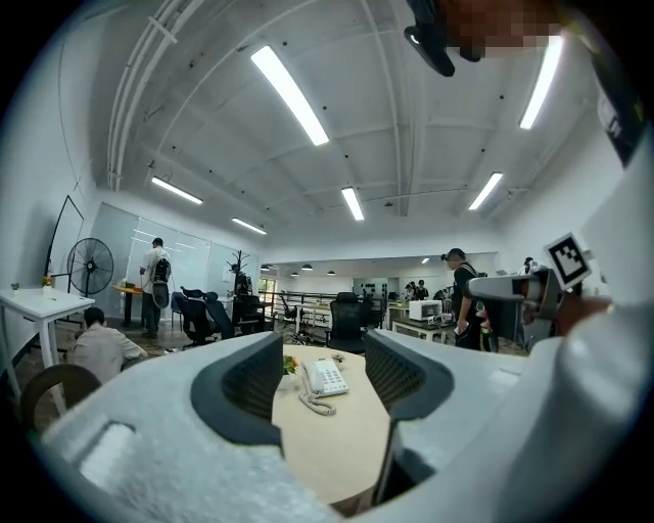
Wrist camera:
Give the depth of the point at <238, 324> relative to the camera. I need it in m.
Its depth is about 1.63 meters.
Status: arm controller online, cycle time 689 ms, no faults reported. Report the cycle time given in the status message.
The cycle time is 689 ms.
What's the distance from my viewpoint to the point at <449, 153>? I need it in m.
About 2.12 meters.
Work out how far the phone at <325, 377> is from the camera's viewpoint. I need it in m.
Close to 0.54 meters.
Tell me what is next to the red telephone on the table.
The telephone on the table is white, not red, and there is a small plant beside it.
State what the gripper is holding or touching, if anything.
The gripper isn't holding anything; its jaws are open.
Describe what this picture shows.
A fisheye view of a bright, white-walled office with desks, black office chairs, a large fan, several people and a table in front with a corded desk telephone on it.
